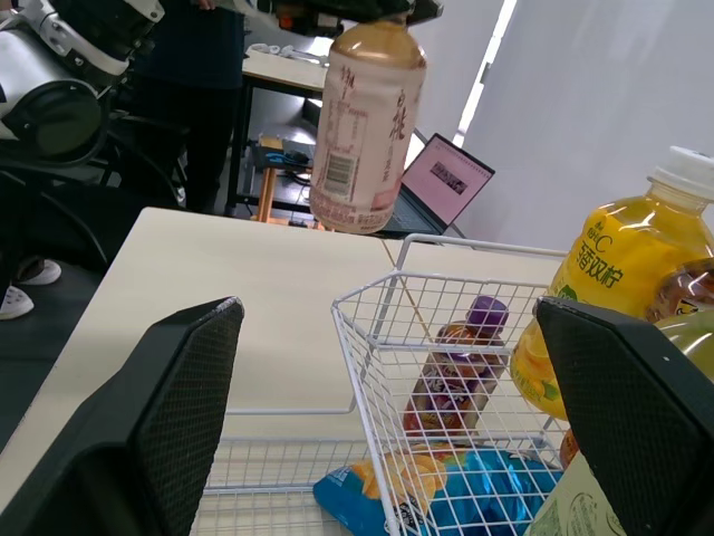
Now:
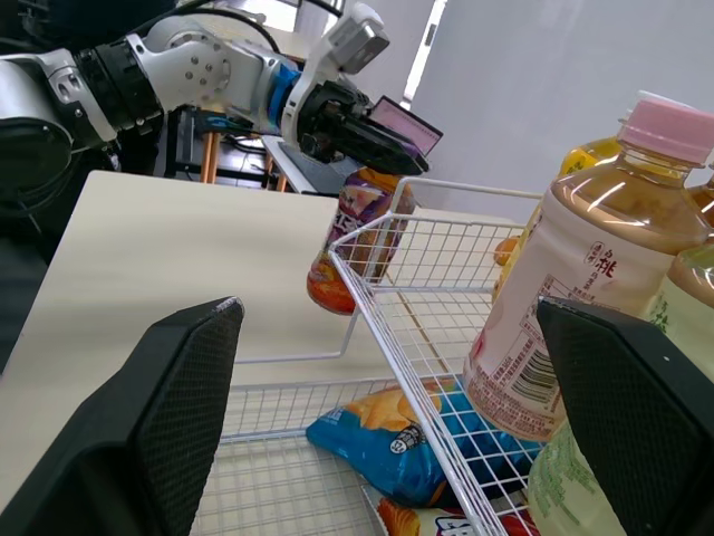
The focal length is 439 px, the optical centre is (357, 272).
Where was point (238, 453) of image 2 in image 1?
[240, 507]
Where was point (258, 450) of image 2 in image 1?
[261, 505]
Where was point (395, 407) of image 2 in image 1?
[399, 475]
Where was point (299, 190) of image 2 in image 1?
hidden
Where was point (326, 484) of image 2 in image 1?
out of view
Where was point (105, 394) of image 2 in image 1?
on the gripper
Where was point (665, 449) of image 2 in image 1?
on the gripper
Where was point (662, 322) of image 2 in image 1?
hidden
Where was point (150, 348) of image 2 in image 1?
on the gripper
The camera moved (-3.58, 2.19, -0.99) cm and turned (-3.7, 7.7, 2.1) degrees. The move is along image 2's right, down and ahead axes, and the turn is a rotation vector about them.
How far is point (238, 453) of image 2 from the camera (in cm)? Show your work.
Match in image 1: (240, 507)
Lens distortion: small
With the camera's turn undone = (240, 507) rotated by (3.7, -7.7, -2.1) degrees = (188, 486)
Shift in x = 188 - 238 = -50 px
Pixels from centre = 188 - 357 = -169 px
Depth = (focal length * move right - pixels from centre * move ahead) / shift = (439 * (-3.58) - (-169) * (-0.99)) / (-50) = (-1571.62 - 167.31) / (-50) = -1738.93 / (-50) = 34.8 cm
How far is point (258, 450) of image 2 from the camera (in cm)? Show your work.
Match in image 1: (261, 505)
Lens distortion: small
With the camera's turn undone = (261, 505) rotated by (3.7, -7.7, -2.1) degrees = (209, 482)
Shift in x = 209 - 258 = -49 px
Pixels from centre = 209 - 357 = -148 px
Depth = (focal length * move right - pixels from centre * move ahead) / shift = (439 * (-3.58) - (-148) * (-0.99)) / (-49) = (-1571.62 - 146.52) / (-49) = -1718.14 / (-49) = 35.1 cm
